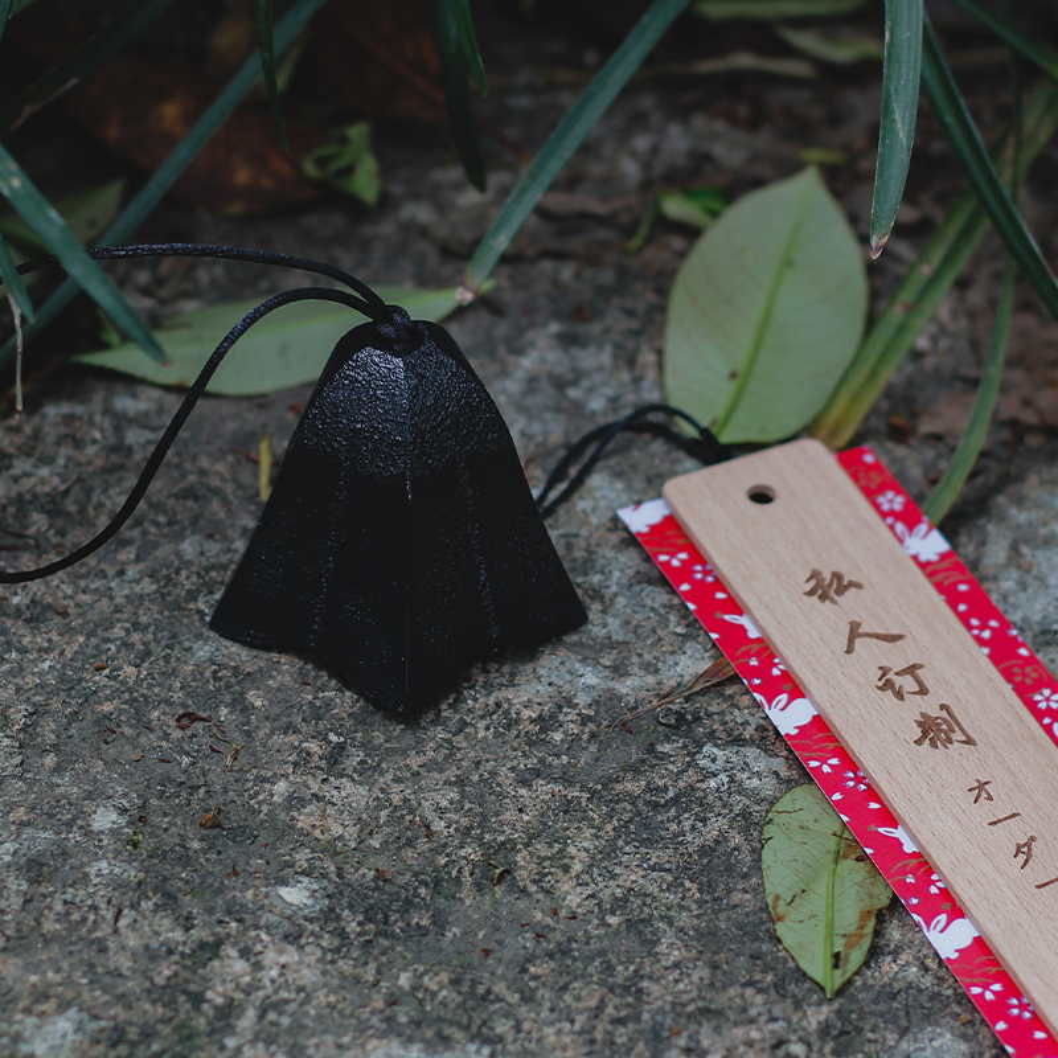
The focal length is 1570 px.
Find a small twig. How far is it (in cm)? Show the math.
Position in the image: (683, 692)
Edge pixels: (603, 733), (733, 665)
Apparent size = √((733 − 603)² + (733 − 665)²) = 147 px
Actual size ≈ 2.4 cm
Depth = focal length × actual size ÷ apparent size = 1570 × 2.4 ÷ 147 = 25.6 cm
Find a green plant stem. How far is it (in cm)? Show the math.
Position in the image: (997, 352)
Edge pixels: (938, 523), (1009, 3)
Apparent size = √((1009 − 938)² + (523 − 3)²) = 525 px
Actual size ≈ 9.5 cm
Depth = focal length × actual size ÷ apparent size = 1570 × 9.5 ÷ 525 = 28.4 cm
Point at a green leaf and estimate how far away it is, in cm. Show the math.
Position in the image: (262, 345)
Edge pixels: (77, 361), (455, 306)
Apparent size = √((455 − 77)² + (361 − 306)²) = 382 px
Actual size ≈ 7.3 cm
Depth = focal length × actual size ÷ apparent size = 1570 × 7.3 ÷ 382 = 30.0 cm
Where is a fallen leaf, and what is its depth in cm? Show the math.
Position in the image: (765, 314)
Edge pixels: (720, 438), (815, 171)
Apparent size = √((815 − 720)² + (438 − 171)²) = 283 px
Actual size ≈ 5.6 cm
Depth = focal length × actual size ÷ apparent size = 1570 × 5.6 ÷ 283 = 31.1 cm
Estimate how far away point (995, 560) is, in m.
0.283
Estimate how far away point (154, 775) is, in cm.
24.6
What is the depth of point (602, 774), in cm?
25.2
